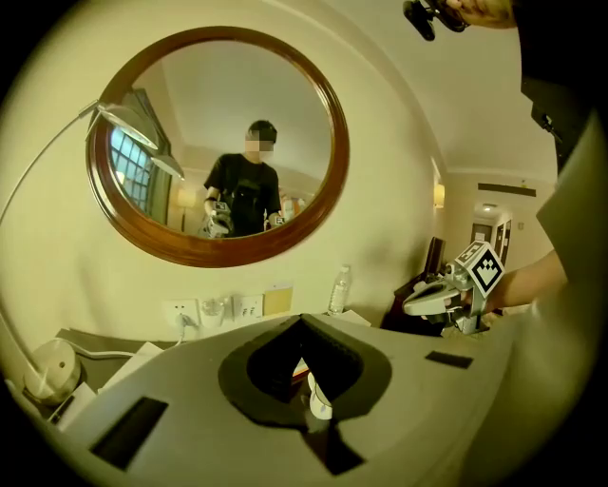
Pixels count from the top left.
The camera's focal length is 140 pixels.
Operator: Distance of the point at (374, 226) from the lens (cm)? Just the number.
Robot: 68.6
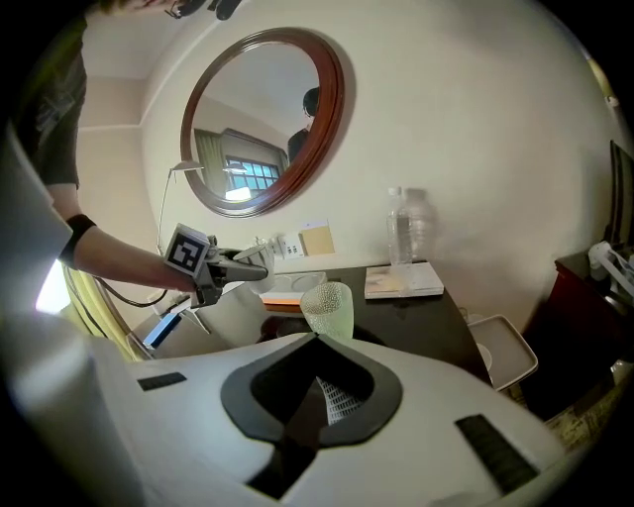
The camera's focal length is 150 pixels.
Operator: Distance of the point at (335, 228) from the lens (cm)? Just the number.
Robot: 46.1
